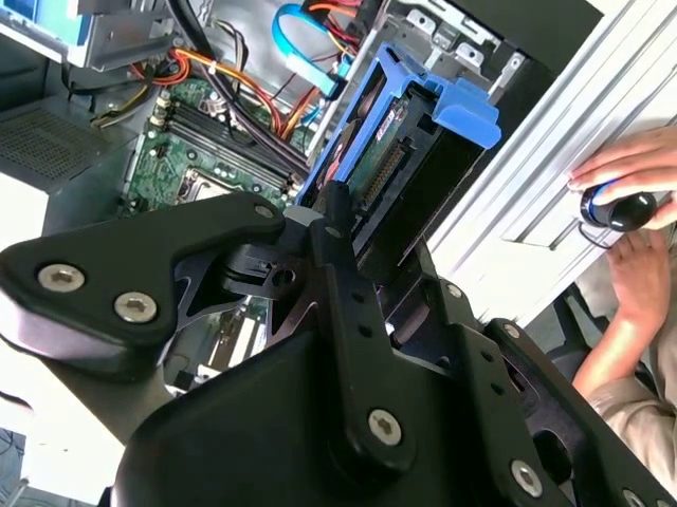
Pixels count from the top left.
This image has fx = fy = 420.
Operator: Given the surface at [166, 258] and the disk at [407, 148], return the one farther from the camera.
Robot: disk at [407, 148]
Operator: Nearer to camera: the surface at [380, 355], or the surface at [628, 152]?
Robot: surface at [380, 355]
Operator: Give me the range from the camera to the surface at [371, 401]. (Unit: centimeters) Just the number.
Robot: 6.8
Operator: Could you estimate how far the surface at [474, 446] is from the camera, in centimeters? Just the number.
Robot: 7.3
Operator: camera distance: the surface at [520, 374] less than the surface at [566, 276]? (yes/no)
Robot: Yes.
